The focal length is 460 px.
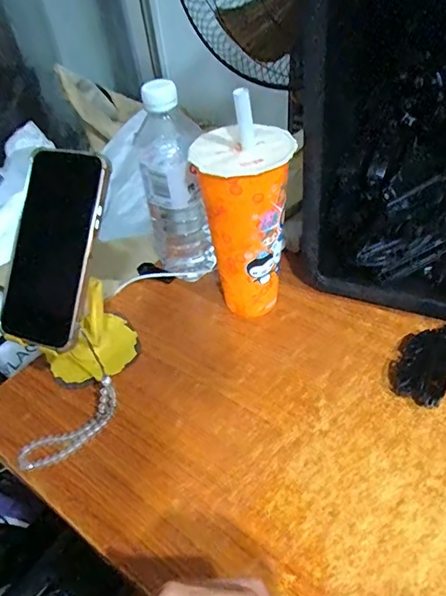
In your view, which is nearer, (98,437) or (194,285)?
(98,437)

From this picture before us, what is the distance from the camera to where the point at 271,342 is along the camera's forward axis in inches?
18.28

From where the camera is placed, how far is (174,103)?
0.445 m

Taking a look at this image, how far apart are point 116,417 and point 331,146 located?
0.308 meters

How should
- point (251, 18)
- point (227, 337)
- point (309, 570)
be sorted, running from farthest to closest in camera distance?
point (251, 18) → point (227, 337) → point (309, 570)

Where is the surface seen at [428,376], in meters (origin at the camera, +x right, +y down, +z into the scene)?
(0.178, 0.068, 0.401)

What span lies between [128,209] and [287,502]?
0.909 m

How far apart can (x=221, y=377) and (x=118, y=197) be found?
0.769m

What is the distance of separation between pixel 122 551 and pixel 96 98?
3.514ft

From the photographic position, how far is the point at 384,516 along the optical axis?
336mm

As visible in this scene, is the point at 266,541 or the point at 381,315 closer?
the point at 266,541

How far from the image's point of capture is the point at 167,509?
35.3 centimetres

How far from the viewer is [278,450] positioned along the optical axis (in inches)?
14.98

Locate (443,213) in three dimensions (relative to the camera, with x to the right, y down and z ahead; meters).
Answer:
(0.212, -0.081, 0.445)

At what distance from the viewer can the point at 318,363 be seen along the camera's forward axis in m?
0.441

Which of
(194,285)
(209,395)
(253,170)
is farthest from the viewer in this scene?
(194,285)

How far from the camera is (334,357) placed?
44.4 cm

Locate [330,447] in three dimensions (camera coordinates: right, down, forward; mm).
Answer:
(88, 121, 378)

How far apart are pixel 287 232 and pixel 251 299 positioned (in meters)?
0.136

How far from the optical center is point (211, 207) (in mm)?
407

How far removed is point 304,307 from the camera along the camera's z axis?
0.496 metres

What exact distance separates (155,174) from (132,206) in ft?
2.300

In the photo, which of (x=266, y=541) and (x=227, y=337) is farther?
(x=227, y=337)
